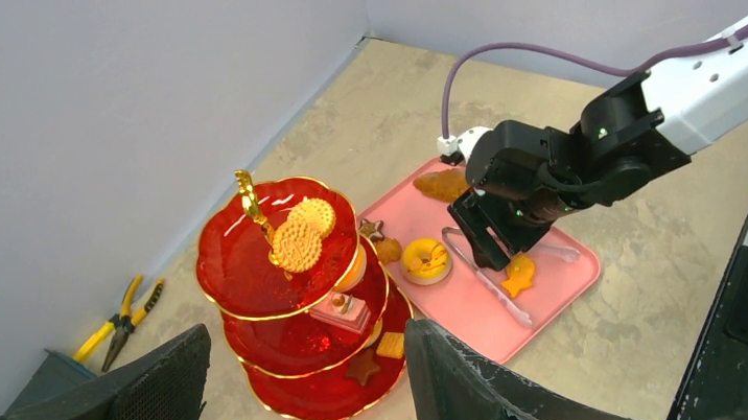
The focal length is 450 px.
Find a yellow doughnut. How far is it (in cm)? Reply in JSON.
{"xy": [424, 255], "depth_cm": 62.5}
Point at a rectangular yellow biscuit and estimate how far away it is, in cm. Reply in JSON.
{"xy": [391, 349], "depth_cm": 57.0}
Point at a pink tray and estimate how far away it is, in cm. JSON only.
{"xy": [456, 302], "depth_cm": 60.4}
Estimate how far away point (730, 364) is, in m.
0.49
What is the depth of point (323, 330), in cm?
49.4
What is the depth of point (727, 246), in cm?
55.9
